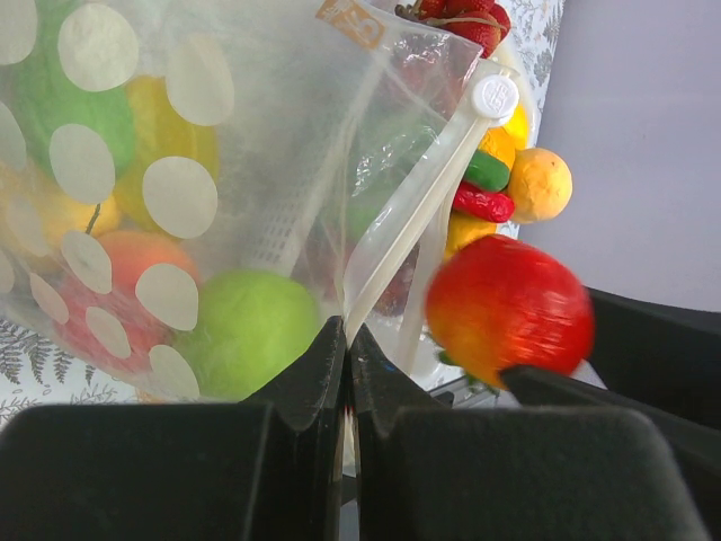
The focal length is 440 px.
closer to camera: the point at [335, 334] or the point at [604, 189]?
=> The point at [335, 334]
Find the depth of the point at [189, 340]. Use cm.
=> 17.7 cm
I want to know how far the point at [571, 358] is from the camera. Use cm.
=> 17.3 cm
Please report the distance between the lens and the point at [490, 346]. Use cm.
=> 17.6 cm
Relative to the camera, is the point at [544, 186] nearer than the point at [548, 357]?
=> No
Straight-line distance, the point at [548, 357] to the point at [571, 358] in cm?
=> 1.1 cm
